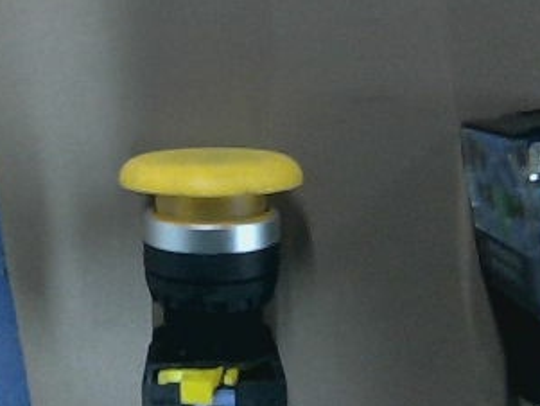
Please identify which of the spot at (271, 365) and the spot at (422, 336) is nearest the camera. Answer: The spot at (271, 365).
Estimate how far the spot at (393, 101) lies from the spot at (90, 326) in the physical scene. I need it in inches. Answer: 3.5 inches.
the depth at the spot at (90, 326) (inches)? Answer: 7.9 inches.
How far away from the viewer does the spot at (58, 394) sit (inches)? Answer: 7.9 inches.
